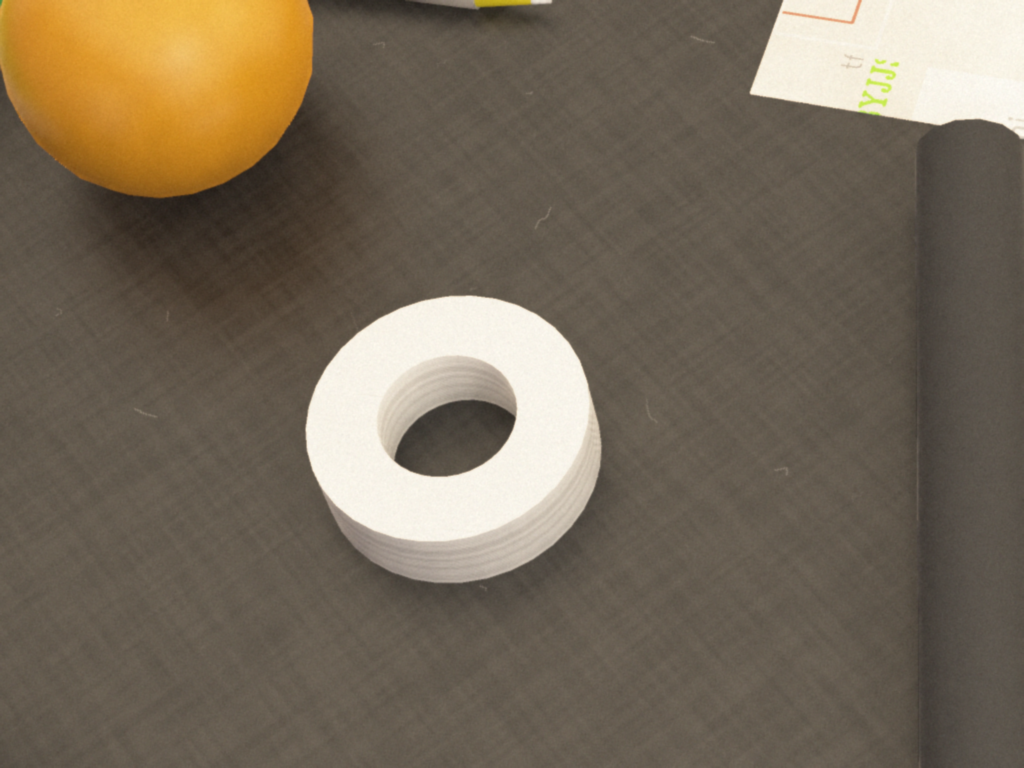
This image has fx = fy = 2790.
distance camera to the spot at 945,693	56.0 cm.
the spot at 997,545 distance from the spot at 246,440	18.0 cm.
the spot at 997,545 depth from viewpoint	57.5 cm.
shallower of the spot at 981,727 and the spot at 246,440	The spot at 981,727.
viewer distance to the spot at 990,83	66.9 cm.
